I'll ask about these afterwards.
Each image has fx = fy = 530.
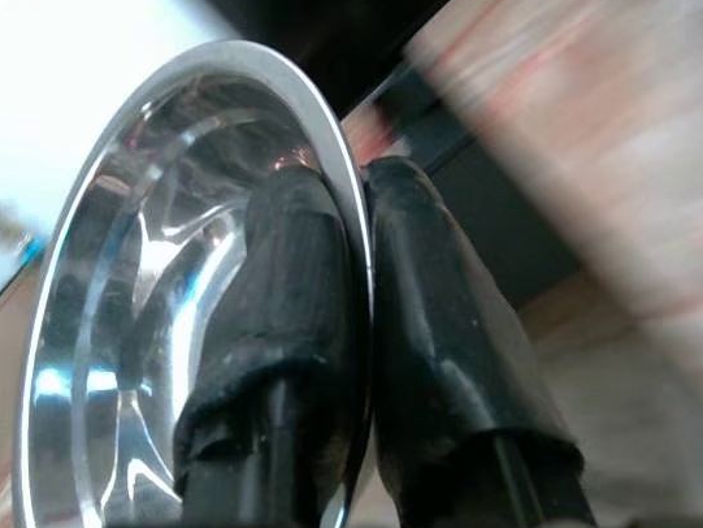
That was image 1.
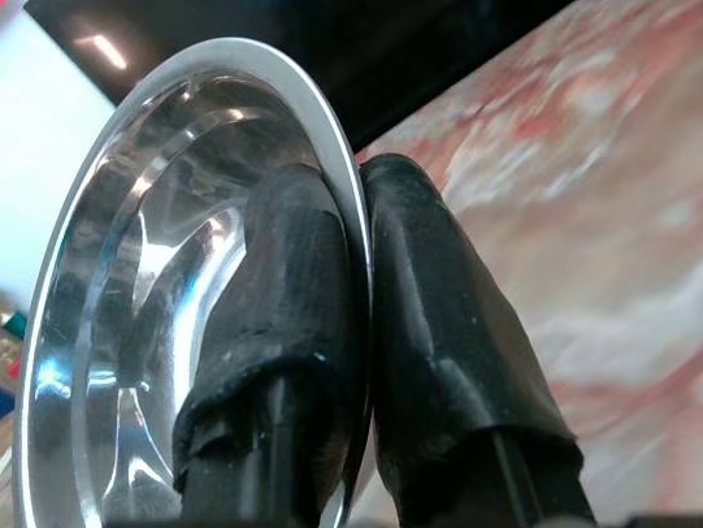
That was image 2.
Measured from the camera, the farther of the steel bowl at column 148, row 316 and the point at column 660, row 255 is the point at column 660, row 255.
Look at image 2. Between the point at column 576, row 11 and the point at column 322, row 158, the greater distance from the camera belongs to the point at column 576, row 11.
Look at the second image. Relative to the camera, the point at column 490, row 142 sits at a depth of 49 cm.
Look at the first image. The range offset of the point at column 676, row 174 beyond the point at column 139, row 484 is 4 cm.
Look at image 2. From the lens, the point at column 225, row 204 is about 16 cm away.
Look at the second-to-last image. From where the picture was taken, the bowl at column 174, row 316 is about 17 cm away.
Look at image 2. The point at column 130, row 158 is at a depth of 16 cm.
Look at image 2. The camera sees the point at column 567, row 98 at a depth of 46 cm.
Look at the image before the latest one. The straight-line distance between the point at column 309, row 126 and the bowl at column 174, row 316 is 11 cm.
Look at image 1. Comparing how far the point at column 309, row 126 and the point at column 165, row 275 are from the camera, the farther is the point at column 165, row 275.
